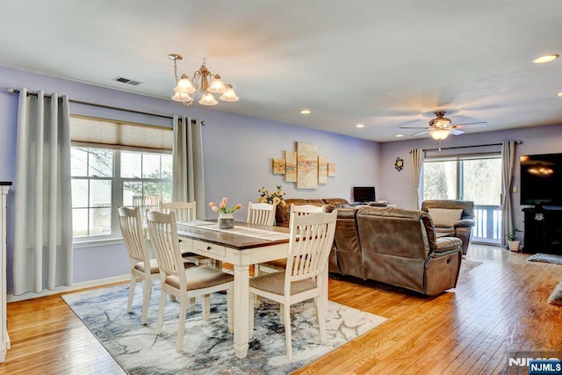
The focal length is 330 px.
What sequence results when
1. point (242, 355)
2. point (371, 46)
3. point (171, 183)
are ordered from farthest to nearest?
point (171, 183) → point (371, 46) → point (242, 355)

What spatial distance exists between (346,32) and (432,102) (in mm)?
2672

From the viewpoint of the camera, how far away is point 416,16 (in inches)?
92.5

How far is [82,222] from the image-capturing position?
13.2ft

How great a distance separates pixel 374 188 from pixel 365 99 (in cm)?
444

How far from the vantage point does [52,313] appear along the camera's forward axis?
10.3 feet

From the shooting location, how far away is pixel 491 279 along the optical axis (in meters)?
4.37

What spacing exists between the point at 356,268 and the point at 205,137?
2943mm

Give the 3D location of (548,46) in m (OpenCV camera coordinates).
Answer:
(2.32, -1.23, 2.82)

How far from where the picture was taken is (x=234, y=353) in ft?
7.73

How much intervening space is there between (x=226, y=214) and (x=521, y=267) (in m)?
4.77

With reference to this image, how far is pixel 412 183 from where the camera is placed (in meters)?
8.33

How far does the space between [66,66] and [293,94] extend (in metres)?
2.59

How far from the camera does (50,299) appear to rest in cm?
354

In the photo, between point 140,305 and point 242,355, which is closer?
point 242,355

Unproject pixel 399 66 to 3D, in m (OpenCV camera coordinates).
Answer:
(1.21, -1.24, 3.33)

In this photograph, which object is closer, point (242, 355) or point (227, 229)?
point (242, 355)

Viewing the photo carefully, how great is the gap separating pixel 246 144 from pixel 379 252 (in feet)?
9.70

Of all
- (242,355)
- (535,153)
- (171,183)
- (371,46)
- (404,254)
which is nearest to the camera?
(242,355)

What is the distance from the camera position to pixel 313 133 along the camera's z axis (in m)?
6.97

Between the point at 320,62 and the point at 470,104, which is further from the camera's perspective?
the point at 470,104

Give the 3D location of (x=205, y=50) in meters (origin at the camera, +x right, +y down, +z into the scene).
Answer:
(-0.68, -1.24, 2.94)

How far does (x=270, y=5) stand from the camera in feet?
7.22
